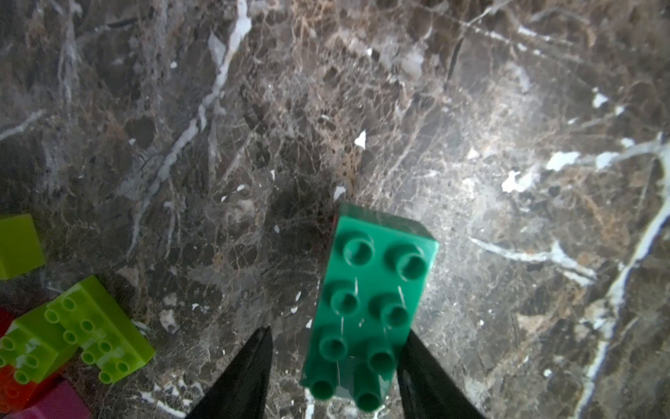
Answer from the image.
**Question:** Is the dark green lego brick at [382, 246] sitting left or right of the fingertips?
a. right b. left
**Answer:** a. right

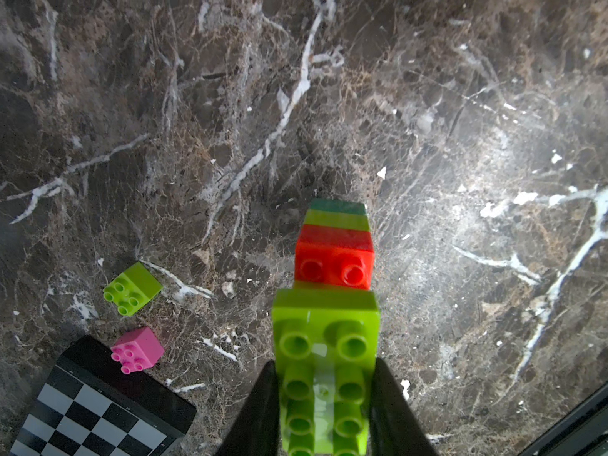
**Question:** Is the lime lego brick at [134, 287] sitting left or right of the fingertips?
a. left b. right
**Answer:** a. left

